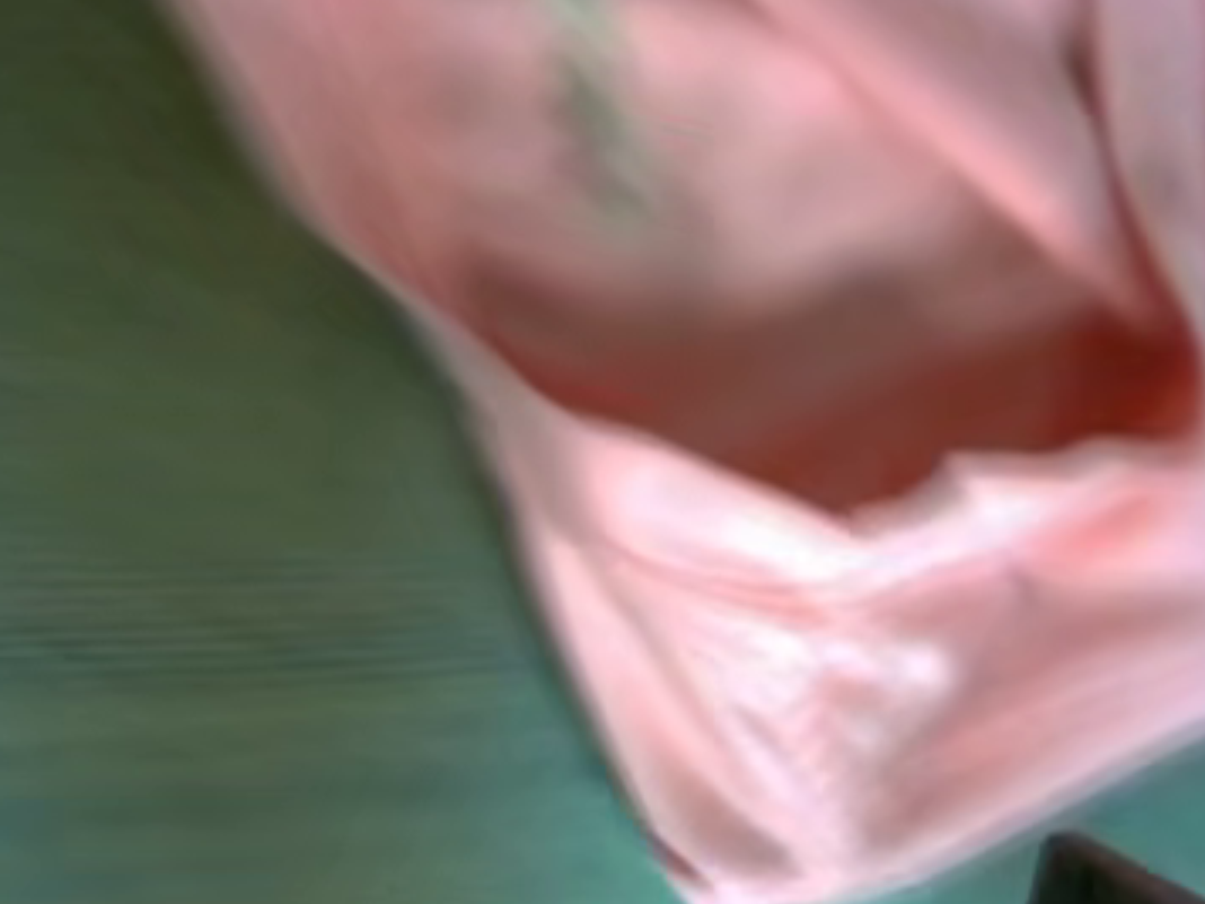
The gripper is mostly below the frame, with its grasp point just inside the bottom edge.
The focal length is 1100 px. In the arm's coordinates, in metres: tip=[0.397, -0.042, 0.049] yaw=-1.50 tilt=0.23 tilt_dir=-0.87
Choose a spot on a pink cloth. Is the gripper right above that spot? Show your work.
Pink cloth: at (966, 242)
Where the gripper would land: (414, 619)
Gap right in the image: about 0.071 m
Gap up in the image: about 0.051 m
Image right, in the arm's axes = (cos(yaw), sin(yaw)) = (cos(-1.50), sin(-1.50)) = (0.071, -0.997)
Image up, in the arm's axes = (-sin(yaw), cos(yaw)) = (0.997, 0.071)
Move = gap right * image right + gap up * image up = 0.071 * (0.071, -0.997) + 0.051 * (0.997, 0.071) = (0.056, -0.067) m
New position = tip + move = (0.397, -0.042) + (0.056, -0.067) = (0.453, -0.109) m
Length of the move = sqrt(0.056^2 + (-0.067)^2) = 0.087 m
Lined up (within 0.02 m)? 0.087 >= 0.02, so no
